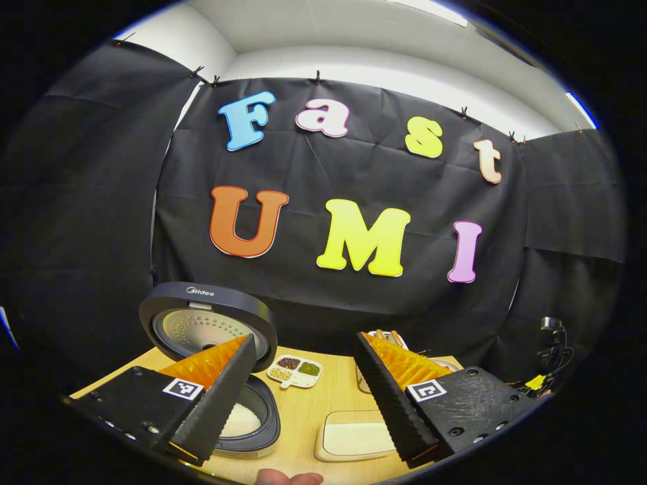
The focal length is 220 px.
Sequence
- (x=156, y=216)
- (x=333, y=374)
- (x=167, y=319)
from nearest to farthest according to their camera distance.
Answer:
(x=167, y=319) → (x=333, y=374) → (x=156, y=216)

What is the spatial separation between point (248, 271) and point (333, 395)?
567mm

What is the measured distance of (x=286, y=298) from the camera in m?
0.756

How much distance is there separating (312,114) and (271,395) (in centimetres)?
103.2

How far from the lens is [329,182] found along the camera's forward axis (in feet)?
2.558

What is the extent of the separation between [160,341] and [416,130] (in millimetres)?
1113

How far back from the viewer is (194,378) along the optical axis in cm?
6.9

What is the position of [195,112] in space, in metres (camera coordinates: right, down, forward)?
(-0.577, -0.686, 0.678)

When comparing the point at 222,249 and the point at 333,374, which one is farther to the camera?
the point at 222,249

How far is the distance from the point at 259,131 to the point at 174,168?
0.399 metres

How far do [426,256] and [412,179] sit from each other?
1.142 ft

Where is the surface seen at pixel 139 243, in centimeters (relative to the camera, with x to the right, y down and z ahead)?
(-72.8, 0.2, 62.5)

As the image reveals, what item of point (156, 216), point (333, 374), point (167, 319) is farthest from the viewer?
point (156, 216)

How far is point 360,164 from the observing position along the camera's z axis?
77.3 cm

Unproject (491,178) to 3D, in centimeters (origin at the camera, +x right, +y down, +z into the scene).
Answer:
(78.9, -33.7, 73.3)

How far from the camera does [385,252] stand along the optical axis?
77.8cm

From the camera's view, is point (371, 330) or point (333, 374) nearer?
point (333, 374)

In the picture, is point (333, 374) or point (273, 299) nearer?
point (333, 374)

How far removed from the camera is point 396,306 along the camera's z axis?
774 millimetres

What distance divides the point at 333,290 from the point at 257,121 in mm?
834

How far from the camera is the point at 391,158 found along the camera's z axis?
2.491ft

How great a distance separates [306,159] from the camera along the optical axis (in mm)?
768

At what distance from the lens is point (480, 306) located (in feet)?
2.338
